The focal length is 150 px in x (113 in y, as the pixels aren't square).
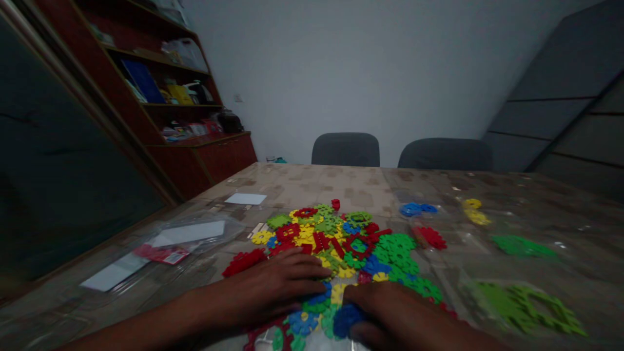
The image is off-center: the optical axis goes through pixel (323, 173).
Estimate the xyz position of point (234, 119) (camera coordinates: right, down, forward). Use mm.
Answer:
(-924, -748, 1591)

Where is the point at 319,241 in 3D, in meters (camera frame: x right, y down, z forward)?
(-0.010, 0.185, 0.316)

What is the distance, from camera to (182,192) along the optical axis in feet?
4.64

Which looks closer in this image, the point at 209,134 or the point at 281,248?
the point at 281,248

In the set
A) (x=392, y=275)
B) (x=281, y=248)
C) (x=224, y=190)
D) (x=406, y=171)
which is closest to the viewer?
(x=392, y=275)

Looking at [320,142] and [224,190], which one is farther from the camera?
[320,142]

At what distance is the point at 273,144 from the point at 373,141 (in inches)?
46.63

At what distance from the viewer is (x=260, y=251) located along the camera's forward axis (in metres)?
0.28

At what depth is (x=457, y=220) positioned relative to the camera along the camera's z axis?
1.268 ft

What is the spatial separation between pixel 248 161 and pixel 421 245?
75.31 inches

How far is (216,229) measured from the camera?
351mm

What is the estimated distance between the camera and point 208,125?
5.190 feet

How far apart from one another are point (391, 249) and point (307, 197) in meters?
0.28

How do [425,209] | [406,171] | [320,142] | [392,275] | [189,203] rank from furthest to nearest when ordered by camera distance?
[320,142]
[406,171]
[189,203]
[425,209]
[392,275]

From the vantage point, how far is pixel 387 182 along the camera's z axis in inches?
23.46

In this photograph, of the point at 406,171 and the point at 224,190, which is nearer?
the point at 224,190

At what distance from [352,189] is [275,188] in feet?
0.90

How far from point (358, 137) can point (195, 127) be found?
5.190ft

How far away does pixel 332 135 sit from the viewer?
0.93 meters

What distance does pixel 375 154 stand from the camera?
3.063ft

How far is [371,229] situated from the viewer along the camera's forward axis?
34.5cm

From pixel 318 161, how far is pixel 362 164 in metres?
0.26

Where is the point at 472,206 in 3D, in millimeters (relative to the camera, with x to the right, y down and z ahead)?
(412, 123, 425)
